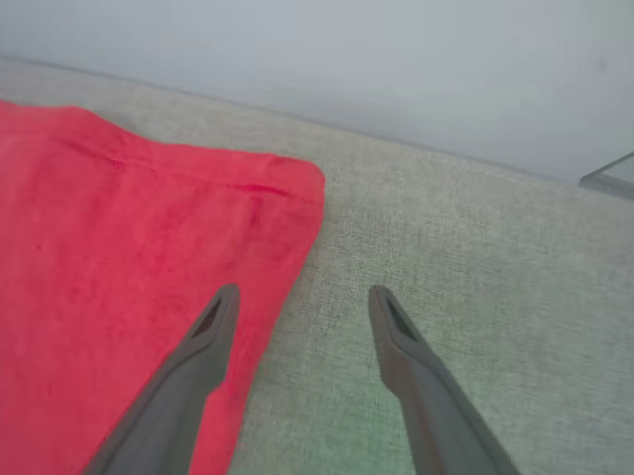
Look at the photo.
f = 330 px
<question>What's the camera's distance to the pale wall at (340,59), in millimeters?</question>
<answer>Around 258 millimeters</answer>
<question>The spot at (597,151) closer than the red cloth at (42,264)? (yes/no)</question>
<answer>No</answer>
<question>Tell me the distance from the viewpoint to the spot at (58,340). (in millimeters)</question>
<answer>Around 130 millimeters</answer>
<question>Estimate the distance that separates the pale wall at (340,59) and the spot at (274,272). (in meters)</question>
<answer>Around 0.195 meters</answer>
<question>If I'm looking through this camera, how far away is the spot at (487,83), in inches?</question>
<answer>Around 10.0 inches</answer>
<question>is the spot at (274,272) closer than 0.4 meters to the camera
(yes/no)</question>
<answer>Yes</answer>
